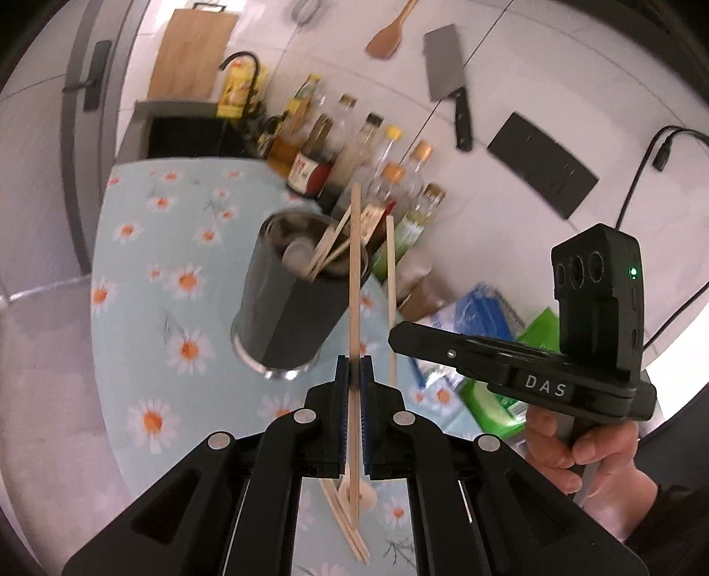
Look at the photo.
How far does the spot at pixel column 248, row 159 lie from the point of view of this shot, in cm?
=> Roughly 67.3 centimeters.
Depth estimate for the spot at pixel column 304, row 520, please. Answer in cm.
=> It's roughly 20.7 centimeters from the lens.
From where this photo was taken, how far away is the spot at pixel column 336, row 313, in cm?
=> About 25.5 centimeters from the camera.
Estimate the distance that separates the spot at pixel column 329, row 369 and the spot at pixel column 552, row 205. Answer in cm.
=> Best guess: 40.1 centimeters.
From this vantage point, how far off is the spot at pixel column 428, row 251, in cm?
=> The depth is 49.5 centimeters.
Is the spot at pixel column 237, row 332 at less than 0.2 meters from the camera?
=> No
